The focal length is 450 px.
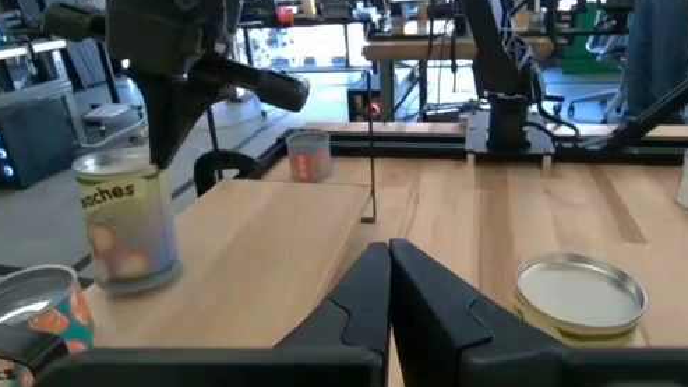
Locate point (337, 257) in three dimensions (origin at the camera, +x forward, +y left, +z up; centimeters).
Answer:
(39.3, 0.6, -5.5)

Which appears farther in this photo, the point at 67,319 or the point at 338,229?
the point at 338,229

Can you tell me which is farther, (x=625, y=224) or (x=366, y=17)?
(x=366, y=17)

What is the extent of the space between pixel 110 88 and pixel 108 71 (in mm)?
146

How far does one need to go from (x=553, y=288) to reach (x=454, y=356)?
0.225 meters

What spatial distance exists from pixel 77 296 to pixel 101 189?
0.074 meters

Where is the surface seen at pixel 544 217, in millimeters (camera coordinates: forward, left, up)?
(515, -229, -27)

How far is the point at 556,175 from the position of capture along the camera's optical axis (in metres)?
0.615

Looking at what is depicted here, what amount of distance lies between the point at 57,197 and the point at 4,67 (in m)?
1.065

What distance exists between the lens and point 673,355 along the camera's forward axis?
0.116 feet

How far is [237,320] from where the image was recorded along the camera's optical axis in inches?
12.89

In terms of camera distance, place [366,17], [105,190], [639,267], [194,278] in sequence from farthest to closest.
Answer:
[366,17] > [639,267] > [194,278] > [105,190]

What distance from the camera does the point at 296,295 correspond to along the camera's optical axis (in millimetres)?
350

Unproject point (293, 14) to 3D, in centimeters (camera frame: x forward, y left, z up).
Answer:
(347.7, 39.2, 139.3)

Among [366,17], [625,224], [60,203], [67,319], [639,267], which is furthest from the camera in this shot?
[366,17]

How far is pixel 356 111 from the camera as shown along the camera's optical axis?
270.0 centimetres

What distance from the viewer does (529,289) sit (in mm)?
258

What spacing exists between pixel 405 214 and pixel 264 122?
3.042 m

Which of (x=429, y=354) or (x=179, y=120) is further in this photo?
(x=179, y=120)

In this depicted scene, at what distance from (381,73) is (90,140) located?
2.531 metres

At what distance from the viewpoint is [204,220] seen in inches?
18.46

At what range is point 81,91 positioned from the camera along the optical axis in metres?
3.790

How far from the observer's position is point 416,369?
0.080m
